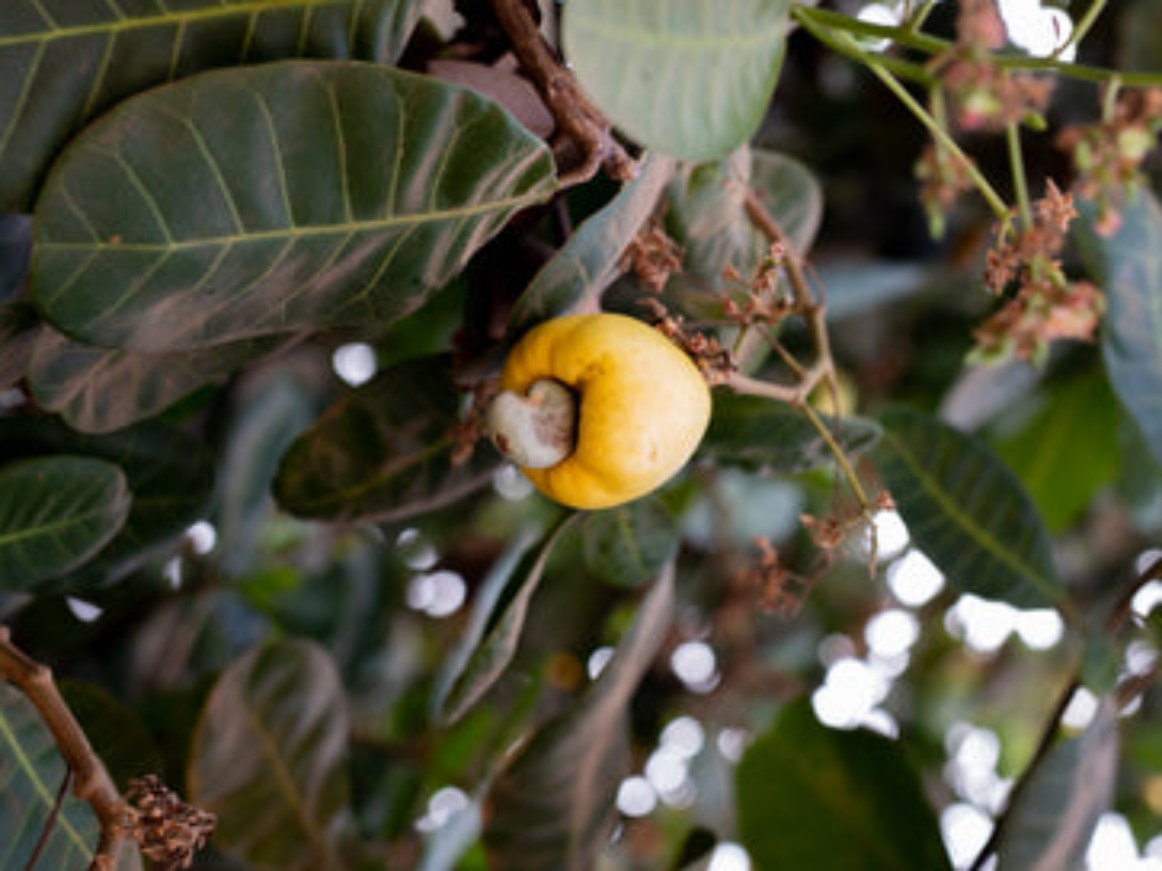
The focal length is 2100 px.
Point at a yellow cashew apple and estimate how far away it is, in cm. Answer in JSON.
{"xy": [600, 408], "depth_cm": 54.5}
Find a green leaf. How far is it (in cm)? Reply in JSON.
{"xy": [273, 203], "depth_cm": 53.7}
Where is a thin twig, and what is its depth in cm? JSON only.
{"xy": [555, 84], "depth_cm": 57.5}
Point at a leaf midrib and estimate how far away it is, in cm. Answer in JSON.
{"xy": [161, 17], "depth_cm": 53.0}
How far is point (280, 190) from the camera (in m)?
0.537
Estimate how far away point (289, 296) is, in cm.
56.4
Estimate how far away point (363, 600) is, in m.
1.060
